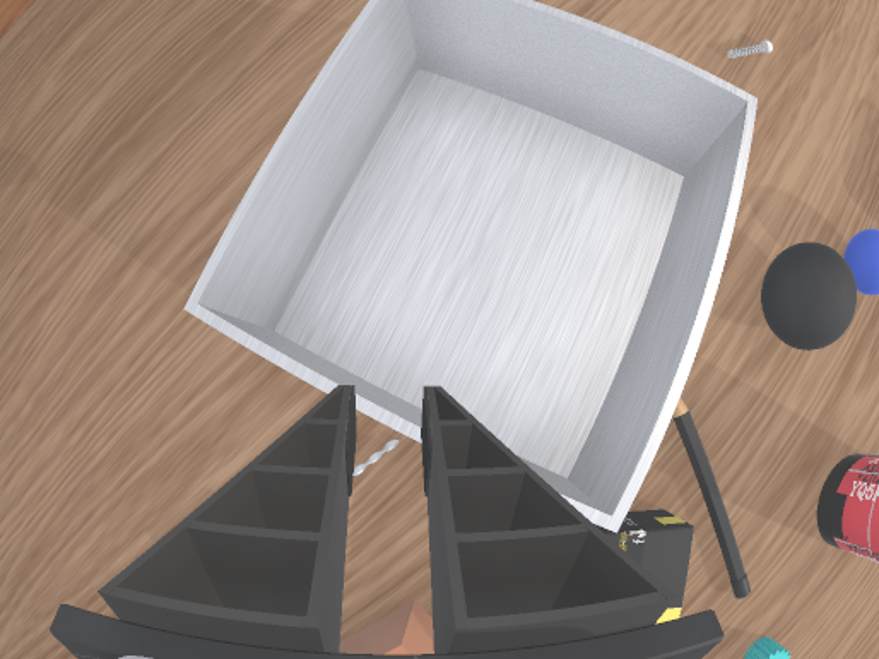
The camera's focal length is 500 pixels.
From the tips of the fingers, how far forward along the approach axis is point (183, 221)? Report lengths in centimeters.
approximately 19.1cm
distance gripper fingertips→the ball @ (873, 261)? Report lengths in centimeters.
approximately 28.6cm
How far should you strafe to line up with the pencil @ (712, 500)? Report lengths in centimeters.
16.6cm to the right
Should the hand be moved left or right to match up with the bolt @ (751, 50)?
right
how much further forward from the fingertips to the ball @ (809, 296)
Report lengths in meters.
approximately 0.069m
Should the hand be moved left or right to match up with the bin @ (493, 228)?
right
